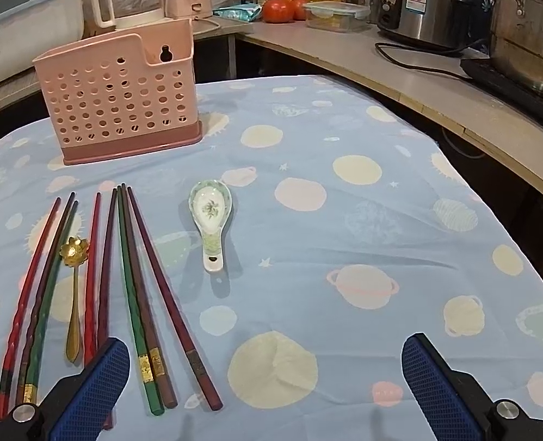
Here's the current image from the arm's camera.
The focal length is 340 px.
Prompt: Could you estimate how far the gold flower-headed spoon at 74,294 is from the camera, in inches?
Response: That's 8.9 inches.

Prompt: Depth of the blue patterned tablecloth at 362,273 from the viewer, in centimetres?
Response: Maybe 24.3 centimetres.

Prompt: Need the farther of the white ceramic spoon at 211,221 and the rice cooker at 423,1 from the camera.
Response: The rice cooker, I'd say.

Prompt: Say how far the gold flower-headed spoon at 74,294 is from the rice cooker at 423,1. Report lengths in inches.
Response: I'd say 33.3 inches.

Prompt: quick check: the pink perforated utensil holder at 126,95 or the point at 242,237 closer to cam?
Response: It looks like the point at 242,237 is nearer.

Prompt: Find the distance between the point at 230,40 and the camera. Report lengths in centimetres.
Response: That's 74.0 centimetres.

